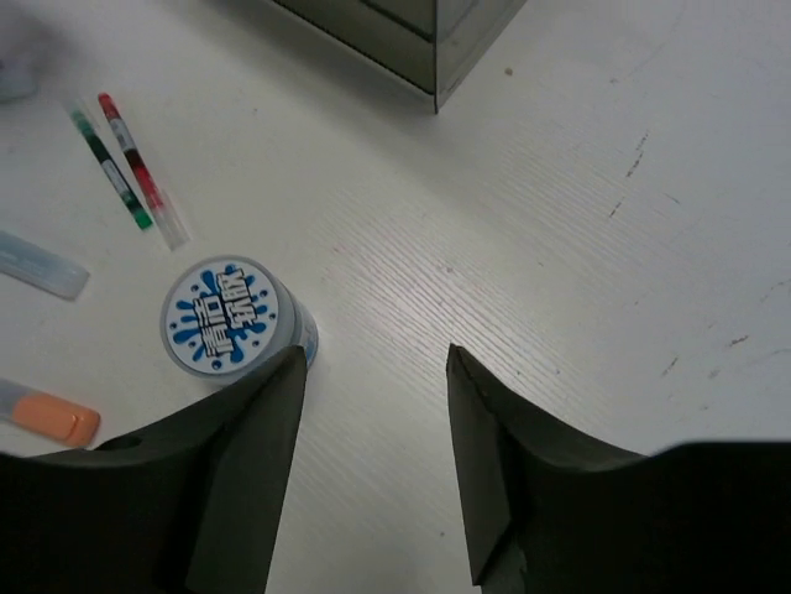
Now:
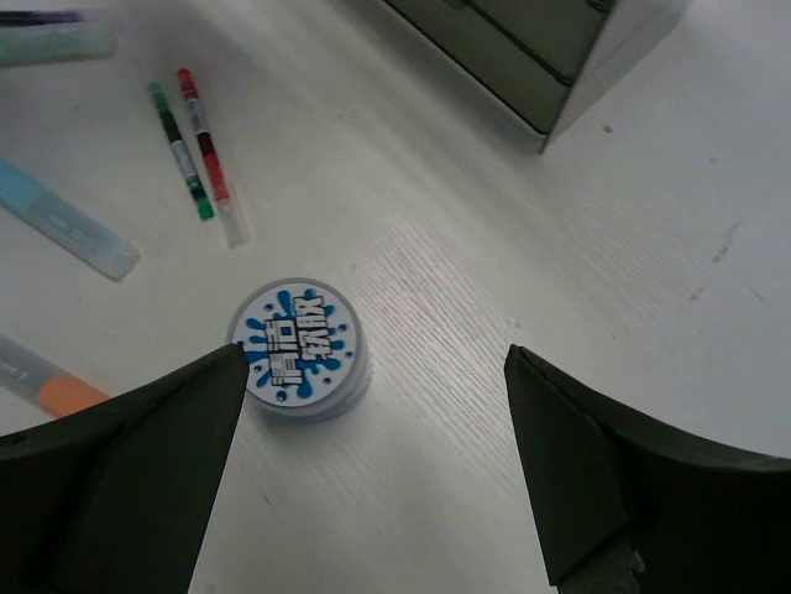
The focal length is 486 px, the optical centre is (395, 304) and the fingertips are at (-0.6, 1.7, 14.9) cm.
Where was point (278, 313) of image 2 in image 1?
[204, 291]
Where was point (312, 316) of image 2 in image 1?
[234, 288]
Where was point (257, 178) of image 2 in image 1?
[187, 182]
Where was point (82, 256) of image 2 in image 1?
[35, 283]
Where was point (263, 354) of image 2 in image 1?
[195, 330]
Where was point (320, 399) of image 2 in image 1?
[252, 361]
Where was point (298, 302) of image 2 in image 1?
[221, 278]
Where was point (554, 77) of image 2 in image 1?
[420, 36]
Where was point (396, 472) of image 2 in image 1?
[353, 426]
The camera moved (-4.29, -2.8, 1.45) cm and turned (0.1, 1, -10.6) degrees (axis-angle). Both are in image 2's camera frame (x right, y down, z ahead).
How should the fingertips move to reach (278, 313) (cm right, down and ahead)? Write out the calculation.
Match in image 1: (204, 291)
Lens distortion: small
Without the rotation = (204, 291) rotated by (-0.1, -1, 10.6) degrees = (200, 256)
Disparity in x = 200 - 278 = -78 px
Pixels from centre = 200 - 395 = -195 px
Depth = (focal length · move right - pixels from centre · move ahead) / disparity = (486 · (-4.29) - (-195) · 1.45) / (-78) = (-2084.94 - (-282.75)) / (-78) = -1802.19 / (-78) = 23.1 cm
Right of the camera = (x - centre x) · depth / focal length = (278 - 395) · 23.1 / 486 = -5.6 cm
Down from the camera = (y - centre y) · depth / focal length = (313 - 304) · 23.1 / 486 = 0.4 cm
From the fingertips = (right, down, depth) - fingertips = (-5.6, 0.4, 23.1) - (-0.6, 1.7, 14.9) = (-5.0, -1.3, 8.2) cm
Would closing now pinch that exact spot? no
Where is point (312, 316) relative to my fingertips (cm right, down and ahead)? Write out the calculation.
Match in image 1: (234, 288)
Lens distortion: small
Without the rotation = (234, 288) rotated by (-0.1, -1, 10.6) degrees = (230, 258)
Disparity in x = 230 - 312 = -82 px
Pixels from centre = 230 - 395 = -165 px
Depth = (focal length · move right - pixels from centre · move ahead) / disparity = (486 · (-4.29) - (-165) · 1.45) / (-82) = (-2084.94 - (-239.25)) / (-82) = -1845.69 / (-82) = 22.5 cm
Right of the camera = (x - centre x) · depth / focal length = (312 - 395) · 22.5 / 486 = -3.8 cm
Down from the camera = (y - centre y) · depth / focal length = (316 - 304) · 22.5 / 486 = 0.6 cm
From the fingertips = (right, down, depth) - fingertips = (-3.8, 0.6, 22.5) - (-0.6, 1.7, 14.9) = (-3.2, -1.1, 7.6) cm
Would closing now pinch that exact spot? no
